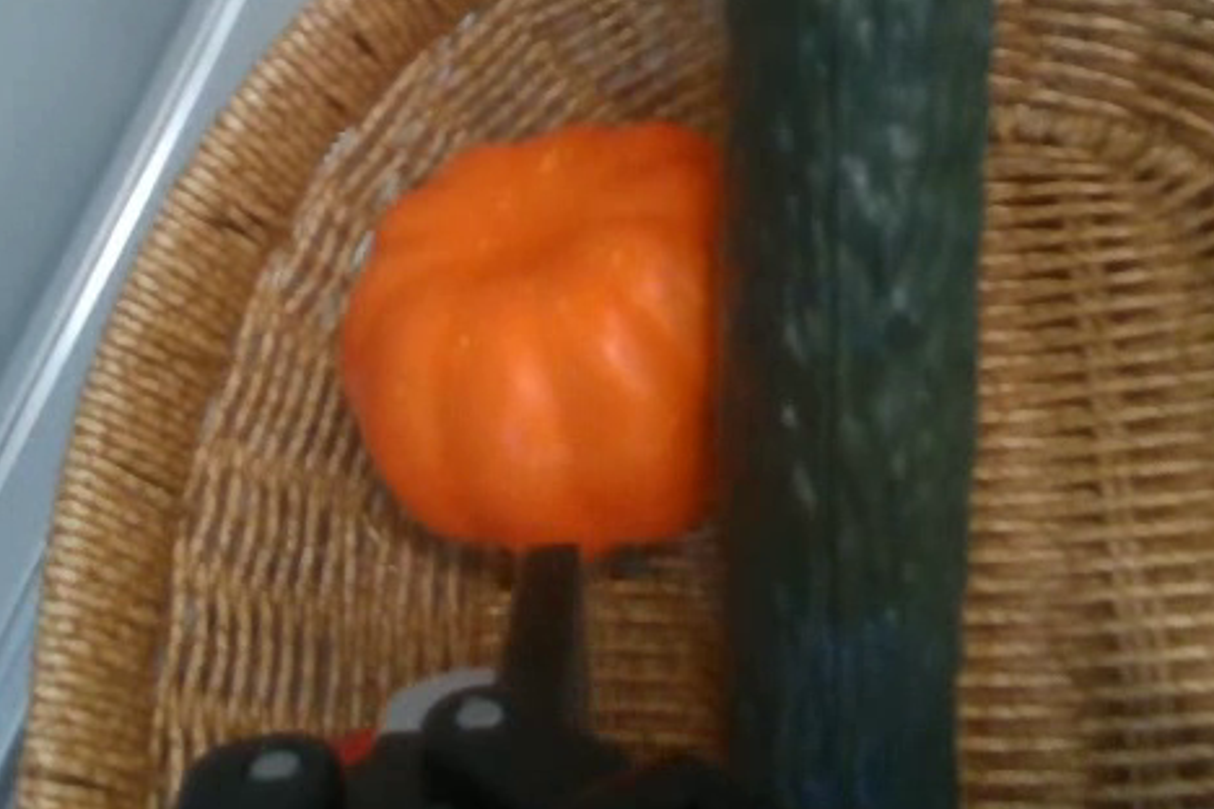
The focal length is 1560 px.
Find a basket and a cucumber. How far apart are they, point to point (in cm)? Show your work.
Basket: pixel (1184, 343), depth ≈ 26.5 cm
Cucumber: pixel (854, 289), depth ≈ 21.1 cm
Offset in the image plane ≈ 6.3 cm
Depth offset = 26.5 - 21.1 = 5.4 cm
Straight-line distance = sqrt(offset in the image plane^2 + depth offset^2) = sqrt(6.3^2 + 5.4^2) = 8.3 cm
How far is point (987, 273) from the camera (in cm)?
28.1
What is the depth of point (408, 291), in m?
0.253
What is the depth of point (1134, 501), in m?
0.259
